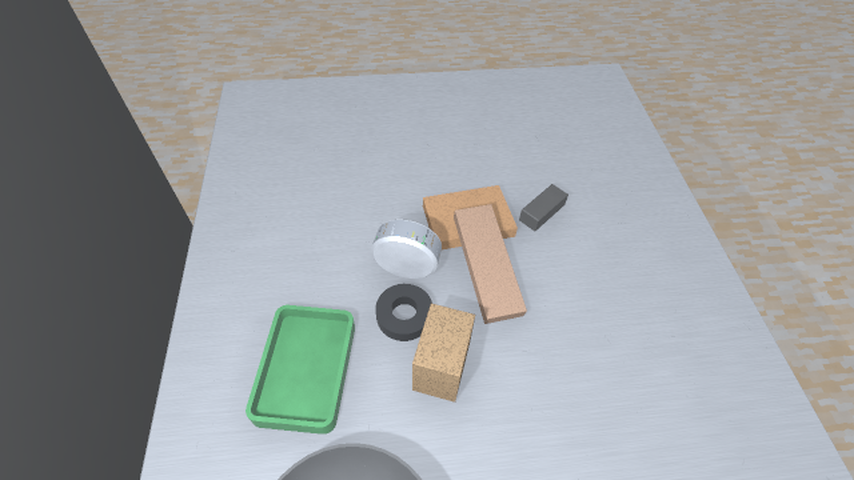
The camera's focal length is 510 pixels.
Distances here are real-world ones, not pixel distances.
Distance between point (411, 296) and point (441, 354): 0.12 metres
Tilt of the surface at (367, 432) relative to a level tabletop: 0°
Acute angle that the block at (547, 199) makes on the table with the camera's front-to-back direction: 43°
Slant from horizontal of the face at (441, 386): 90°
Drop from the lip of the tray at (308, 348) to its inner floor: 0.02 metres
